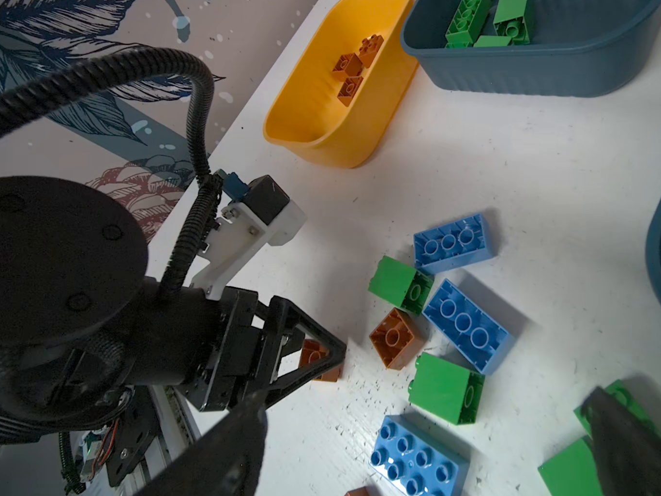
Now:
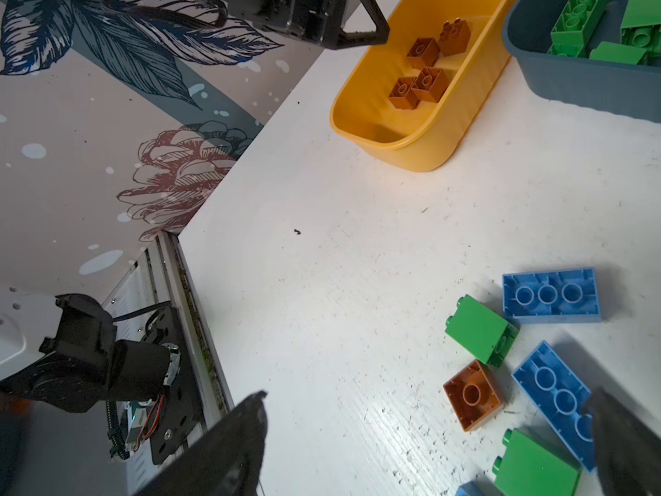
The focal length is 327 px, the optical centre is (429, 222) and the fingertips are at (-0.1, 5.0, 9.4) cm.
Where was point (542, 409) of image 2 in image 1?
[447, 334]
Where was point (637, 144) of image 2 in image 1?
[516, 114]
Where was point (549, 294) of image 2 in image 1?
[449, 241]
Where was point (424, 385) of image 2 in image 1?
[358, 346]
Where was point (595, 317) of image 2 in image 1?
[485, 253]
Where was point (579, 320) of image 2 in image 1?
[476, 259]
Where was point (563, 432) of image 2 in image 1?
[464, 347]
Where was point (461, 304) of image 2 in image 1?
[380, 265]
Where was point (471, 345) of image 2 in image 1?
[389, 296]
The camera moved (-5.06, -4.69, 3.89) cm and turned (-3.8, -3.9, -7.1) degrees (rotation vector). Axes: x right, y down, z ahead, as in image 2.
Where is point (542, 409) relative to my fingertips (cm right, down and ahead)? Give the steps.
Match in image 1: (447, 334)
Lens distortion: small
Corrected for the turn = (447, 334) rotated by (3.8, 3.9, 7.1) degrees = (456, 313)
Shift in y = 313 - 409 = -96 px
Pixels from centre = 313 - 222 = 91 px
Depth = (focal length × move down - pixels from centre × move ahead) / shift = (327 × (-4.69) - 91 × 3.89) / (-96) = (-1533.63 - 353.99) / (-96) = -1887.62 / (-96) = 19.7 cm
Right of the camera ≈ 6.8 cm
Down from the camera ≈ 10.6 cm
Offset = (right, down, depth) - fingertips = (6.8, 10.6, 19.7) - (-0.1, 5.0, 9.4) = (6.9, 5.6, 10.3) cm
Between the fingers? no
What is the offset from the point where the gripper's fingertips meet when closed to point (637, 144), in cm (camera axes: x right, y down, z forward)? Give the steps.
Match in image 1: (516, 114)
Lens distortion: small
Corrected for the turn = (516, 114) rotated by (3.8, 3.9, 7.1) degrees = (557, 100)
Shift in x = 557 - 637 = -80 px
Pixels from centre = 557 - 429 = 128 px
Depth = (focal length × move right - pixels from centre × move ahead) / shift = (327 × (-5.06) - 128 × 3.89) / (-80) = (-1654.62 - 497.92) / (-80) = -2152.54 / (-80) = 26.9 cm
Right of the camera ≈ 17.1 cm
Down from the camera ≈ -6.0 cm
Offset = (right, down, depth) - fingertips = (17.1, -6.0, 26.9) - (-0.1, 5.0, 9.4) = (17.2, -11.0, 17.5) cm
Between the fingers? no
